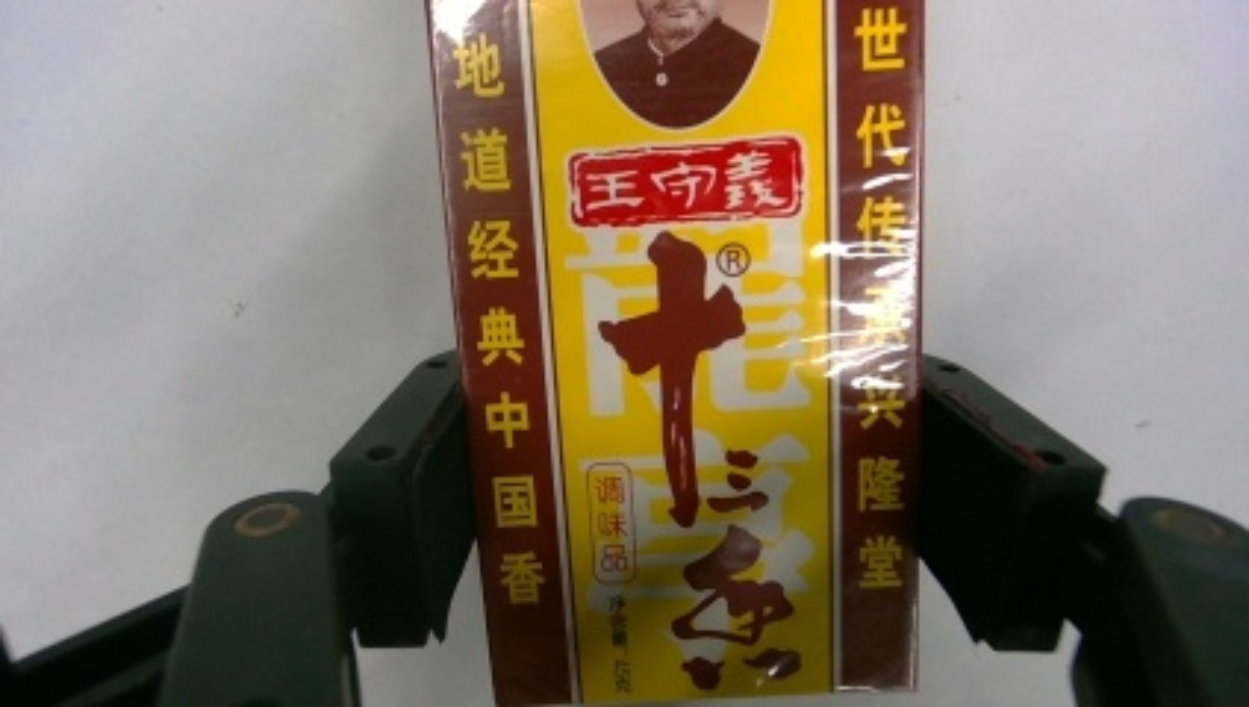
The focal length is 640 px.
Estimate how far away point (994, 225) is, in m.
0.103
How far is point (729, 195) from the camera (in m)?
0.070
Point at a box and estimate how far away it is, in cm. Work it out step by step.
Location: (681, 154)
Edges: (463, 352), (917, 352)
Apparent span = 917 - 463 = 454 px
True span: about 5.2 cm
Depth = focal length * true span / apparent span = 640 * 5.2 / 454 = 7.3 cm
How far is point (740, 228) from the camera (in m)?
0.071
